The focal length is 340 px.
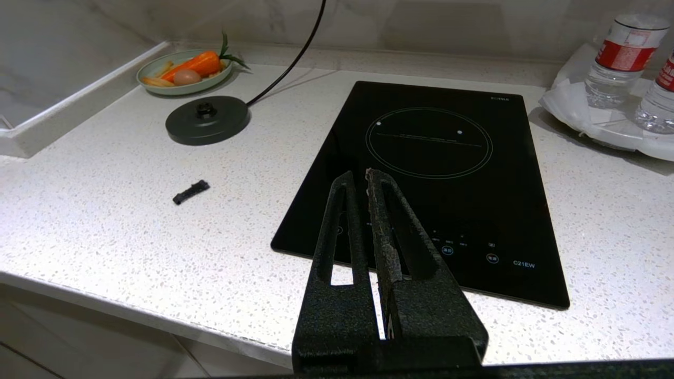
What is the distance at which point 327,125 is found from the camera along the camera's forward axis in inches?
22.71

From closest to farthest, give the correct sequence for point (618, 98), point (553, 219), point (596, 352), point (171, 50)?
point (596, 352) < point (553, 219) < point (618, 98) < point (171, 50)

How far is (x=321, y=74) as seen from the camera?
28.41 inches

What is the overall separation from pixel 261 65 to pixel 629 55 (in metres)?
0.660

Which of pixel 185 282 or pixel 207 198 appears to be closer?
pixel 185 282

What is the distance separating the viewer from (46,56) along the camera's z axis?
1.837ft

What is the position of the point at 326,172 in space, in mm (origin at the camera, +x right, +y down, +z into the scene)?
(-16, -26, 479)

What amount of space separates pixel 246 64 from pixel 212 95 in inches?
5.66

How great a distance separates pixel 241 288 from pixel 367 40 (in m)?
0.557

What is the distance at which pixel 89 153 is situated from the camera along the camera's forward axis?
0.551m

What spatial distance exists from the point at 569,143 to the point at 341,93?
39.2cm

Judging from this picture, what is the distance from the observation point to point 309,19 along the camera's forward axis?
697mm

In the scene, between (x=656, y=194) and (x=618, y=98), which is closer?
(x=656, y=194)

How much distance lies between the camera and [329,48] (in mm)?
729

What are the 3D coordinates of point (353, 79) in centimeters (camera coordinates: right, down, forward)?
(3.3, -23.1, 69.7)

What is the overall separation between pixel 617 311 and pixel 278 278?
334 mm

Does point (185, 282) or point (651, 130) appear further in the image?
point (651, 130)

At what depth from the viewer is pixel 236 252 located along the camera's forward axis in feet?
1.283

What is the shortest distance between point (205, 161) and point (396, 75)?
0.413 m

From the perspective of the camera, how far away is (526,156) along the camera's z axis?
19.09 inches

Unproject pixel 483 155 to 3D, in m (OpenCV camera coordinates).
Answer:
(0.213, -0.052, 0.491)

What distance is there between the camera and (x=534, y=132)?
534 millimetres

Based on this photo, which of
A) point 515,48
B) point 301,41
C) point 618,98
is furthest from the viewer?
point 301,41
